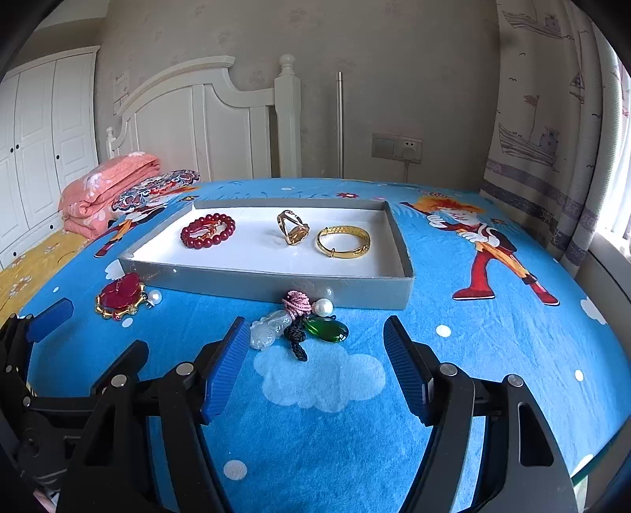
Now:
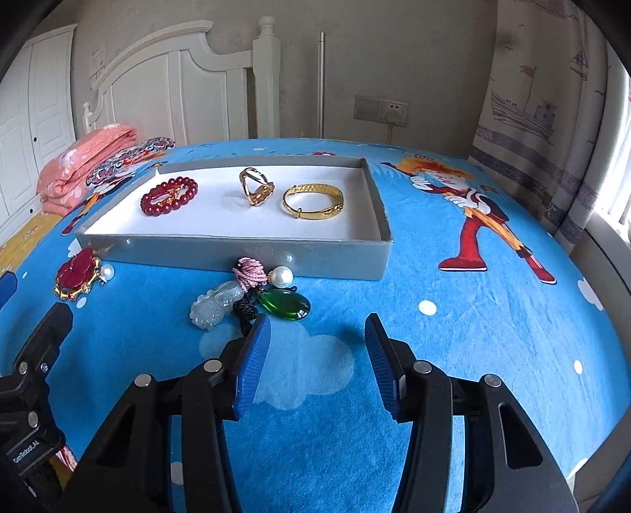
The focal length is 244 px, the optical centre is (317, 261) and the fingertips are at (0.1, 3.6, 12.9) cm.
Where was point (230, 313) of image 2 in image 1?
[281, 337]
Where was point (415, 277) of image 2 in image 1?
[432, 306]
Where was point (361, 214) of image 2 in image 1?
[386, 253]
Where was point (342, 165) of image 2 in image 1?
[367, 208]
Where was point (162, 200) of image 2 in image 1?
[202, 234]
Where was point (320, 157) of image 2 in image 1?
[346, 199]
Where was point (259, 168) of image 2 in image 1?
[293, 210]
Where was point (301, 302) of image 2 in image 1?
[341, 328]
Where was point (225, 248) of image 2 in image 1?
[275, 282]
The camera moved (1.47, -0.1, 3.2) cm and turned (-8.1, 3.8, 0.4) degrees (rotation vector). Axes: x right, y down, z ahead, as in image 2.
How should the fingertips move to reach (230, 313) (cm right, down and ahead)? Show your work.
Match in image 1: (281, 337)
Lens distortion: too large to triangulate
Depth by eye ≈ 13.8 cm
Right of the camera ≈ -5.2 cm
Down from the camera ≈ 3.2 cm
From the fingertips = (right, down, depth) − fingertips = (-5.2, 3.2, 13.8) − (0.1, 3.6, 12.9) = (-5.3, -0.4, 0.9) cm
Between the fingers? no
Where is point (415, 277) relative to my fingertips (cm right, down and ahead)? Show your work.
Match in image 1: (432, 306)
Lens distortion: small
Corrected for the turn = (432, 306) rotated by (8.1, -3.8, -0.4) degrees = (411, 270)
Shift in y = 270 − 277 = -7 px, too small to triangulate
Depth by eye ≈ 16.4 cm
Right of the camera ≈ 7.0 cm
Down from the camera ≈ 1.2 cm
From the fingertips = (right, down, depth) − fingertips = (7.0, 1.2, 16.4) − (0.1, 3.6, 12.9) = (6.9, -2.4, 3.5) cm
Between the fingers? no
